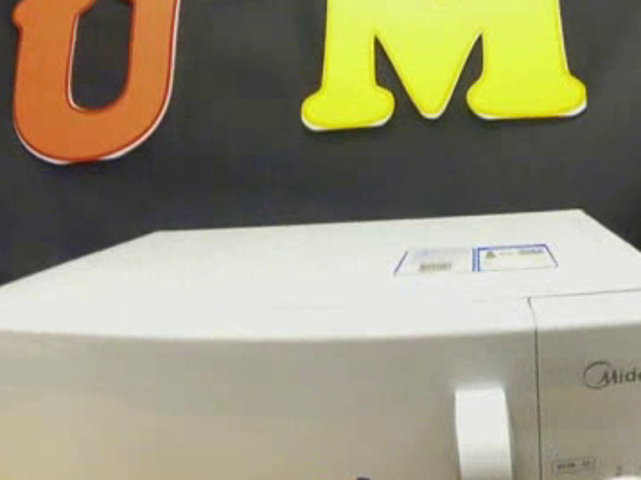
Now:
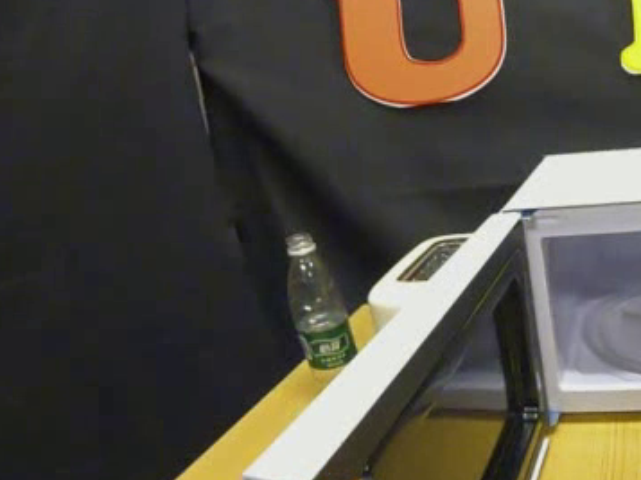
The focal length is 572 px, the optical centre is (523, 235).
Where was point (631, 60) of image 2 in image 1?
[313, 111]
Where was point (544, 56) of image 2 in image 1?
[215, 105]
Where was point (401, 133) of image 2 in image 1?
[55, 196]
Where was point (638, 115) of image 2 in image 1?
[320, 182]
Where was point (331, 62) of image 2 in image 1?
[3, 106]
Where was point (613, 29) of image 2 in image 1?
[298, 72]
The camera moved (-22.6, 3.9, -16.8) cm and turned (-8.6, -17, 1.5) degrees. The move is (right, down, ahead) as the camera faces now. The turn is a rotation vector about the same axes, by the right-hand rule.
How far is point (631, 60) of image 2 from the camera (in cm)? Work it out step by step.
In image 1: (313, 111)
Lens distortion: too large to triangulate
Depth ≈ 80.2 cm
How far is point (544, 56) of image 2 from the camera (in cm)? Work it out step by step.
In image 1: (215, 105)
Lens distortion: too large to triangulate
Depth ≈ 81.0 cm
